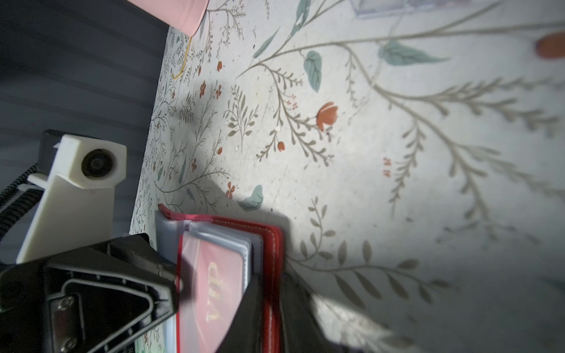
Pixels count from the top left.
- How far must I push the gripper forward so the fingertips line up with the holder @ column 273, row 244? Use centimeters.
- 0.6 centimeters
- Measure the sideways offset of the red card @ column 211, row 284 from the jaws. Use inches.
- left 1.3 inches
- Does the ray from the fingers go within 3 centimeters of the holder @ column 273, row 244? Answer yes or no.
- yes
